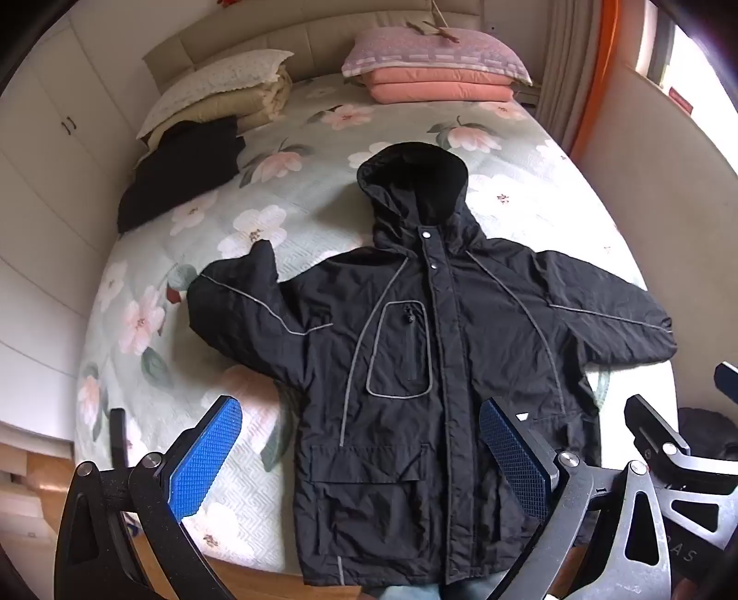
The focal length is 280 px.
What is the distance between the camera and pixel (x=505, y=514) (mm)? 327 millimeters
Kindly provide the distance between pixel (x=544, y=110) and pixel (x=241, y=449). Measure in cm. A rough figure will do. 210 centimeters
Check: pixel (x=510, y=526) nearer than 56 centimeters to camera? yes
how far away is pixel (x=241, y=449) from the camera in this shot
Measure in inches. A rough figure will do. 18 inches
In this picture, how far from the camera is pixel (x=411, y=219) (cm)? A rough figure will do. 57 centimeters
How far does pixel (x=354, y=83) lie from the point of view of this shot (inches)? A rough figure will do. 42 inches
